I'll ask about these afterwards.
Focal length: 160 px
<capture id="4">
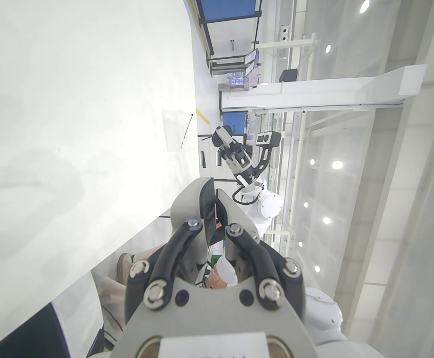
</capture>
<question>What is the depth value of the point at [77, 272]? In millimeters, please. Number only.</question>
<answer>165</answer>
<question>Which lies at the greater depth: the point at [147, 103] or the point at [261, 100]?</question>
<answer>point at [261, 100]</answer>
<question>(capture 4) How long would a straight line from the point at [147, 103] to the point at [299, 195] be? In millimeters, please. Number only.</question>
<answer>4983</answer>
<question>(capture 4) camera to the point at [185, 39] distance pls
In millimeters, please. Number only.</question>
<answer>458</answer>
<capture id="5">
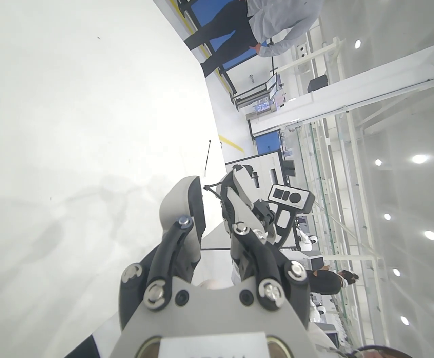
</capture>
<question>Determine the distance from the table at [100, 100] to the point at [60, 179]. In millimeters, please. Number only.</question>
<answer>122</answer>
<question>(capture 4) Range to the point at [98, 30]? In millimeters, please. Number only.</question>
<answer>184</answer>
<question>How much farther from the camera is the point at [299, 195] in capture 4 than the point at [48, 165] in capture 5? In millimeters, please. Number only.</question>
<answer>4355</answer>
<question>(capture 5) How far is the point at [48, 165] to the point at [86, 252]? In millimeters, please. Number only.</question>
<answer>93</answer>
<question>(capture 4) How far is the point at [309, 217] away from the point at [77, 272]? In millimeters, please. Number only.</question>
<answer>4850</answer>
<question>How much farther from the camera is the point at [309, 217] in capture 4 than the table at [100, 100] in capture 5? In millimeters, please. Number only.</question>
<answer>3910</answer>
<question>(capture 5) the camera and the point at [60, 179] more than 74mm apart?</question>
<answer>yep</answer>
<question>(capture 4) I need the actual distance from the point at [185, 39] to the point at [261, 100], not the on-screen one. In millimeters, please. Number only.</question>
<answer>3789</answer>
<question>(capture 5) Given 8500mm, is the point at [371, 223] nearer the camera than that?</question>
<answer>yep</answer>
